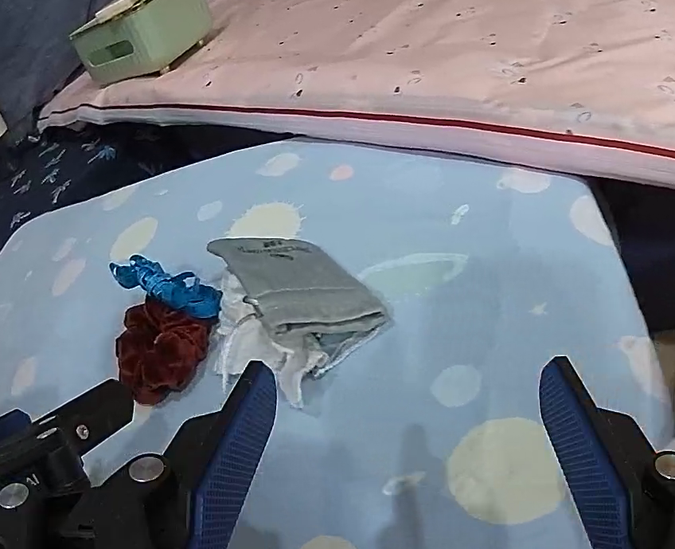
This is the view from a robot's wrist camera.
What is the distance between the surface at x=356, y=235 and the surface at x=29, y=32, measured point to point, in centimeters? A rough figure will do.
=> 91 centimeters
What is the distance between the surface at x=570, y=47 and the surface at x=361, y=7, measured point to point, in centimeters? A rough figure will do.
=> 32 centimeters
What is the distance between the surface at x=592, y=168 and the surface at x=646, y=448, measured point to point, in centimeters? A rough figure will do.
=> 26 centimeters
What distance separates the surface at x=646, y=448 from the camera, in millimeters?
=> 75 millimeters
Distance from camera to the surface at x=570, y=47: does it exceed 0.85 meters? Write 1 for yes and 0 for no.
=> 0
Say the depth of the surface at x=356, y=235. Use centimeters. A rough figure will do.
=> 33 centimeters
